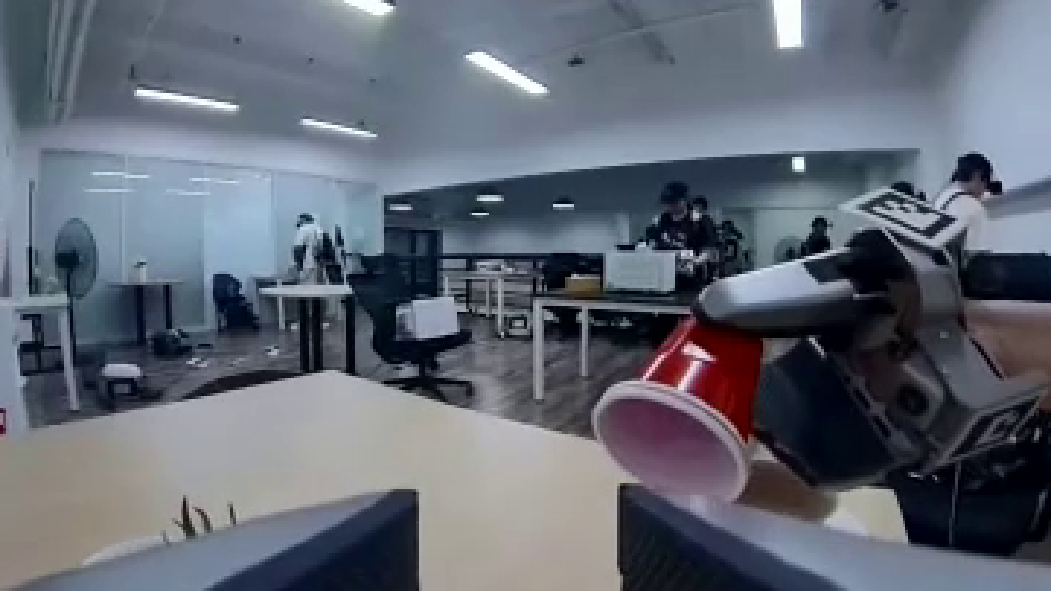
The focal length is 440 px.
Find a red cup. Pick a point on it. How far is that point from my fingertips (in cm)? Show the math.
Where the fingertips would meet: at (543, 482), depth ≈ 11.0 cm
Red cup: at (673, 426), depth ≈ 17.0 cm
Forward = object depth - fingertip depth = 17.0 - 11.0 = 6.0 cm
Right of the fingertips ≈ 5.8 cm
Down from the fingertips ≈ 0.7 cm
Total distance = sqrt(forward^2 + right^2 + down^2) = sqrt(6.0^2 + 5.8^2 + 0.7^2) = 8.4 cm
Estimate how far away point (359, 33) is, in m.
4.489
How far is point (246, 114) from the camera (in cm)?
511.9
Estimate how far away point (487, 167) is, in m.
5.832
